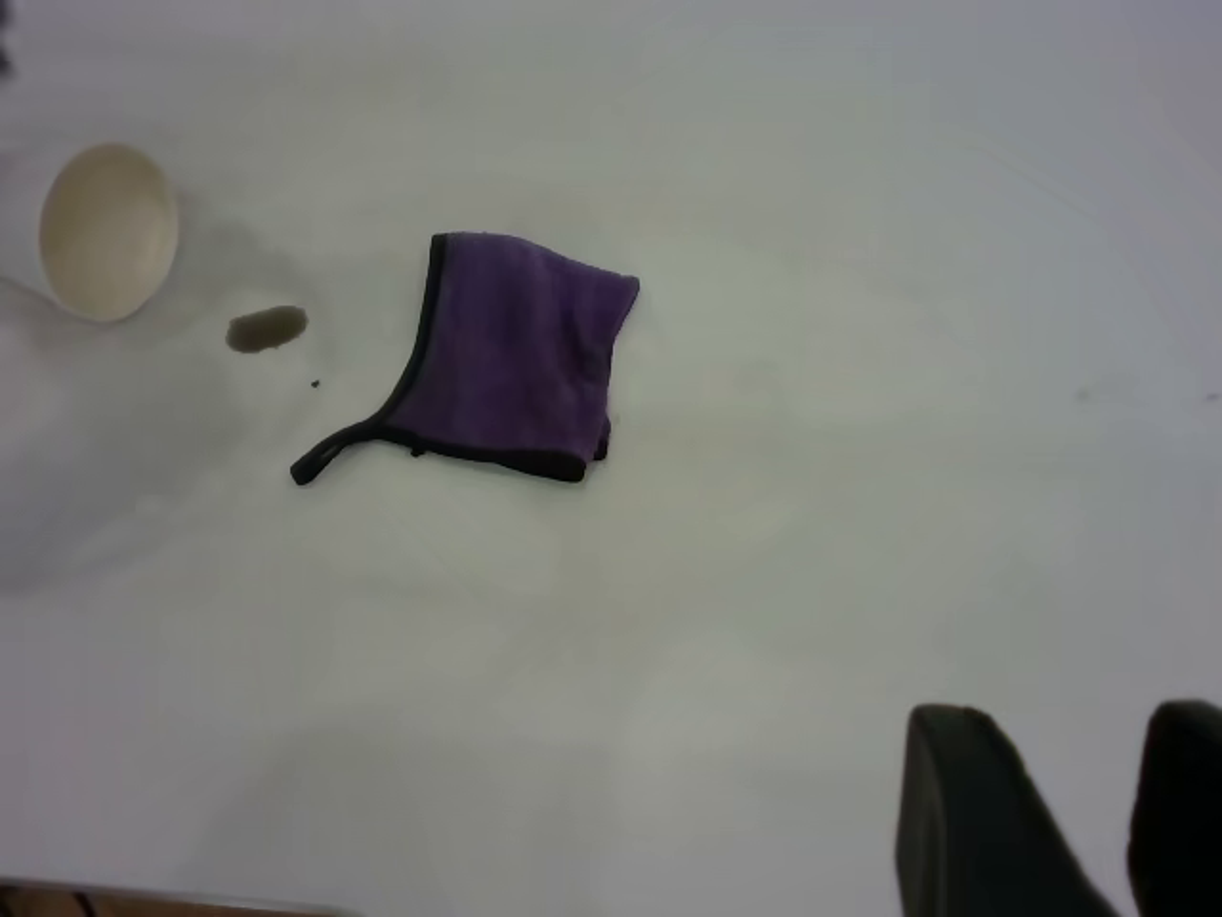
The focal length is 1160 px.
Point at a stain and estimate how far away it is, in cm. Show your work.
Position in the image: (256, 333)
Opposite edges: (226, 340), (307, 318)
Span in the image = √((307 - 226)² + (340 - 318)²) = 84 px
Actual span ≈ 4.2 cm
Depth = focal length · actual span / span in the image = 1160 · 4.2 / 84 = 58.0 cm
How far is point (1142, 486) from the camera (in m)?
0.525
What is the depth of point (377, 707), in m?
0.490
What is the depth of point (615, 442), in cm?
55.0
